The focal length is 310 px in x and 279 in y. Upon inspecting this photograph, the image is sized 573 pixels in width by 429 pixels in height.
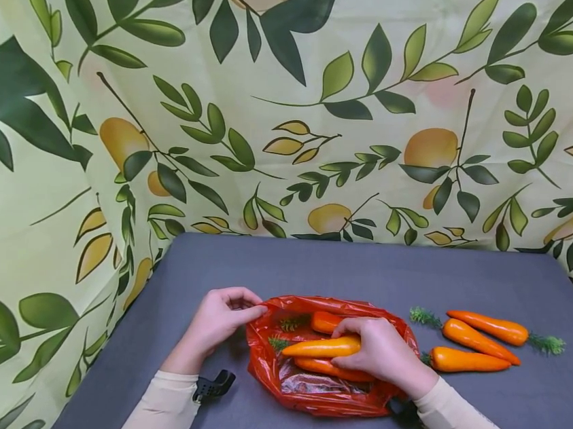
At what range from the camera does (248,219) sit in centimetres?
81.8

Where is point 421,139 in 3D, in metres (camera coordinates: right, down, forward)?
(0.256, -0.159, 0.569)

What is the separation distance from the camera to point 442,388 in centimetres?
42.9

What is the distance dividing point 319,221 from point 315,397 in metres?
0.428

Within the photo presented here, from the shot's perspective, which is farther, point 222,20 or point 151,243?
point 151,243

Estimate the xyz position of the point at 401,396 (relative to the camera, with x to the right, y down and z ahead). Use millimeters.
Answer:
(182, 320, 482)

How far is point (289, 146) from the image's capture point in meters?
0.618

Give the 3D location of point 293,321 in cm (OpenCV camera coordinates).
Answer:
(1.6, 23.7, 63.3)

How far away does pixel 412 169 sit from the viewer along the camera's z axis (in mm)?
622

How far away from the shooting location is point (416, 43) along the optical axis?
17.56 inches

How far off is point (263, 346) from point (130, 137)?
494mm

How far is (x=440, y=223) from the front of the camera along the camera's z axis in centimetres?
73.9

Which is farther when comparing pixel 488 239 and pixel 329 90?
pixel 488 239

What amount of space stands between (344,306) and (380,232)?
300mm

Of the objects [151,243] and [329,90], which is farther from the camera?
[151,243]

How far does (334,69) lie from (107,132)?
0.409m

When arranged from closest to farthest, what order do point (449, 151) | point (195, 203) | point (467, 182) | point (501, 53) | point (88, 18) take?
point (501, 53), point (88, 18), point (449, 151), point (467, 182), point (195, 203)

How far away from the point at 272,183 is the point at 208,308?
1.029 ft

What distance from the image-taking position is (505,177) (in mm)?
620

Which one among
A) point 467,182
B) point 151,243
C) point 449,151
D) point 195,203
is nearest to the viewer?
point 449,151

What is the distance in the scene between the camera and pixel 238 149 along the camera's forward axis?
638mm

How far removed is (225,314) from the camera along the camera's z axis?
1.734 feet

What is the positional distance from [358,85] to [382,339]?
460 millimetres
